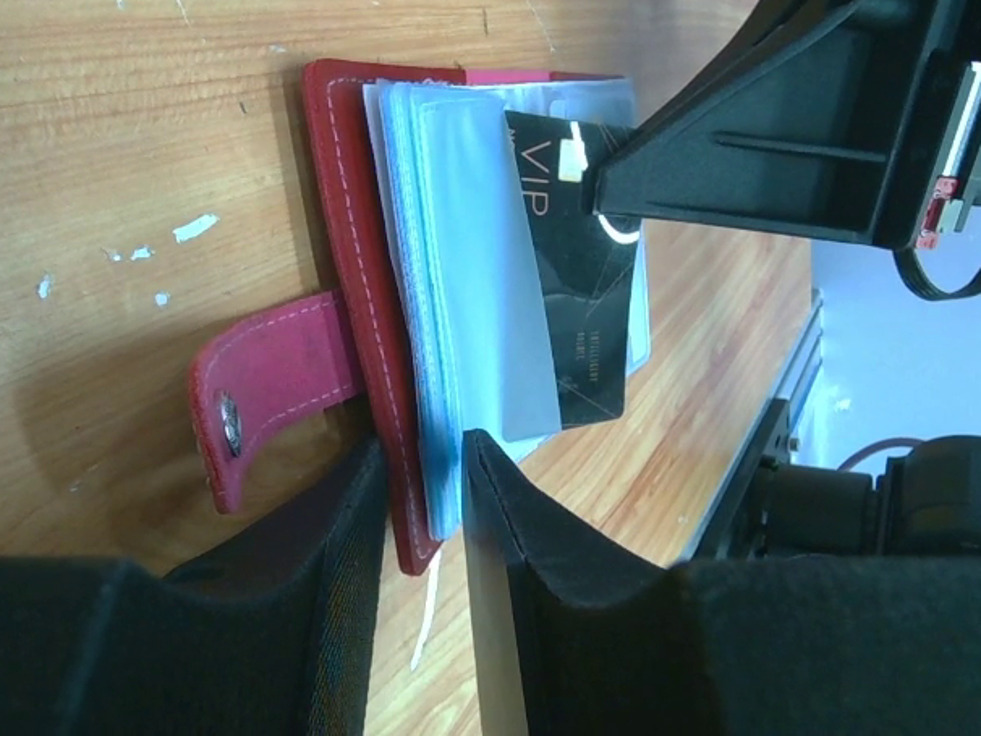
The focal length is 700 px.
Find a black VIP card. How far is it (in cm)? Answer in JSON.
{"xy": [583, 246], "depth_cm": 19.4}
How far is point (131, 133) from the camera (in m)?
0.105
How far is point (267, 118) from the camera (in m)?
0.125
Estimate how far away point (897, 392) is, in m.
0.656
